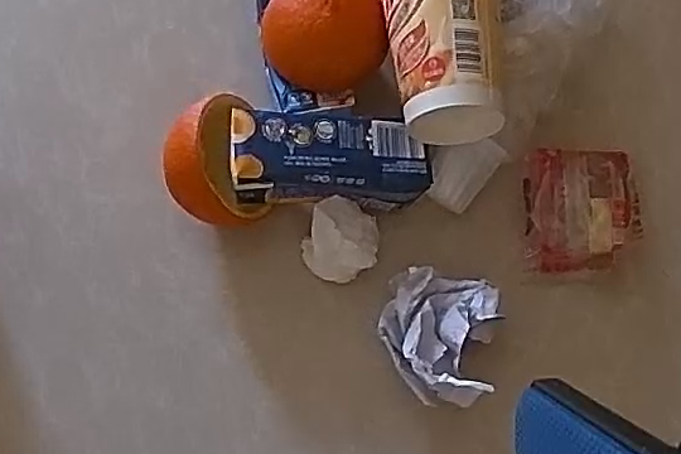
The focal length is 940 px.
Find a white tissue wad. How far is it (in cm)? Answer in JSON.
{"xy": [338, 240], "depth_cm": 51.0}
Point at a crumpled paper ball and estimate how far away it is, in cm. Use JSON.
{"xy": [436, 328], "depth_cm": 49.6}
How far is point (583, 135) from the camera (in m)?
0.545
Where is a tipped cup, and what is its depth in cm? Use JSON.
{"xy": [436, 19], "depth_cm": 48.1}
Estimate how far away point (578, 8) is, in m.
0.545
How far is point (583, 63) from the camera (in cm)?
56.2
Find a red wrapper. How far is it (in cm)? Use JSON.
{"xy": [582, 211], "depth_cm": 51.3}
